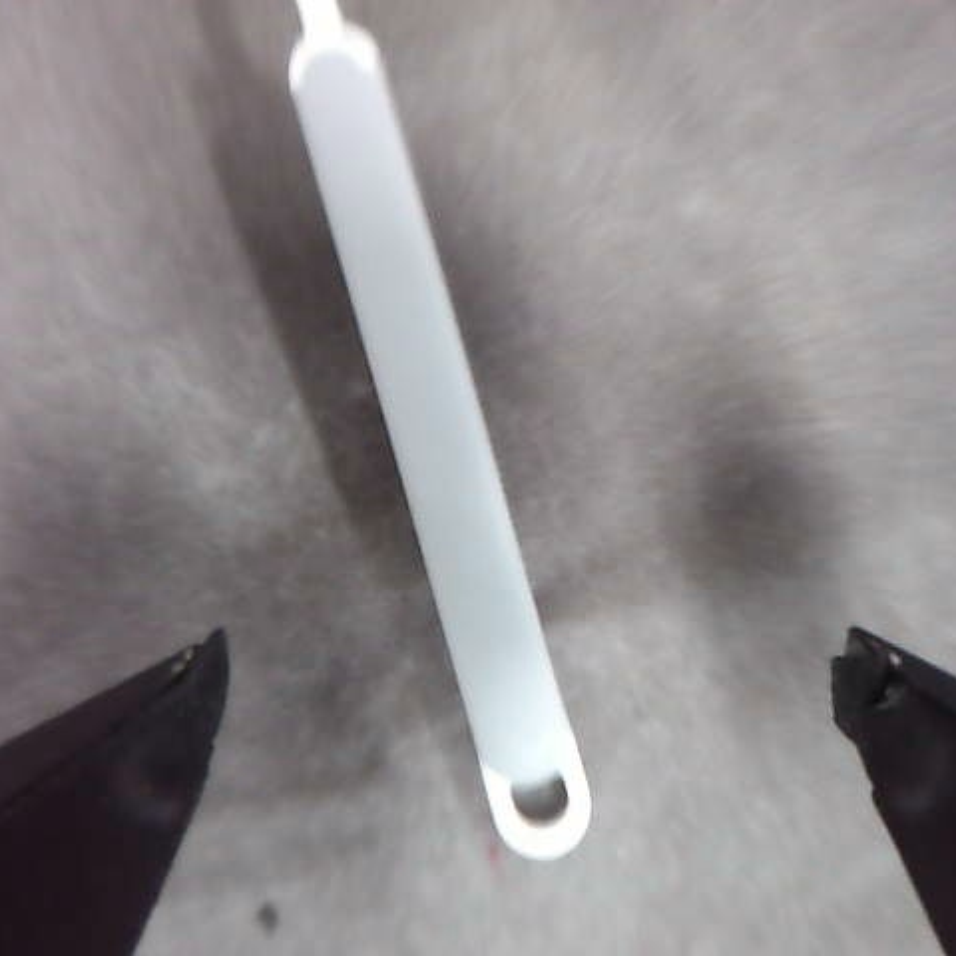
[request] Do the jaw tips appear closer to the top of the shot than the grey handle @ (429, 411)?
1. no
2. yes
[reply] 1
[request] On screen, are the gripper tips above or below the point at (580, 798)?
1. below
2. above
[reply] 2
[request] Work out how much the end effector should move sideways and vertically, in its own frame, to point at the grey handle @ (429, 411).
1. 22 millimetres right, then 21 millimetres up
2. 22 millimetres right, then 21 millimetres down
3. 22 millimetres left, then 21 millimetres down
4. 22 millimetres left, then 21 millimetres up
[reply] 4
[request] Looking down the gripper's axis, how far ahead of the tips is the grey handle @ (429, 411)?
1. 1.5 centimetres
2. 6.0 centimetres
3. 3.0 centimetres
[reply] 2
